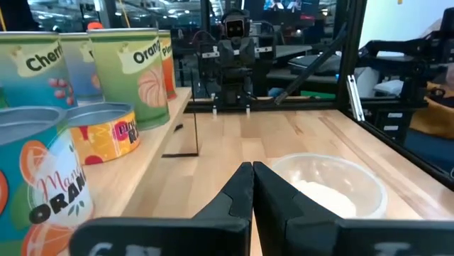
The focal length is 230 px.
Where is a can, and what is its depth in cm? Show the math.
Pixel: (126, 47)
Edge pixels: (101, 81), (162, 73)
Apparent size = sqrt((162 - 101)**2 + (81 - 73)**2) = 62 px
Physical size ~ 5.9 cm
Depth = focal length * physical size / apparent size = 230 * 5.9 / 62 = 21.9 cm
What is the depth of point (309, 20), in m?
1.23
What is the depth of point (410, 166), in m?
0.43
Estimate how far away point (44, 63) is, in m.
0.22
